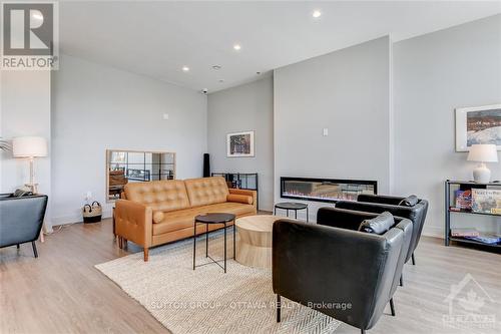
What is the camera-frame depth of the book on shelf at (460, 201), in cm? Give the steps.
Opposite edges: (461, 189), (461, 210)
Actual size across the view: about 29.0 cm
Apparent size = 210 - 189 = 21 px
Focal length: about 250 px
Distance = focal length * actual size / apparent size = 250 * 29.0 / 21 = 345.2 cm
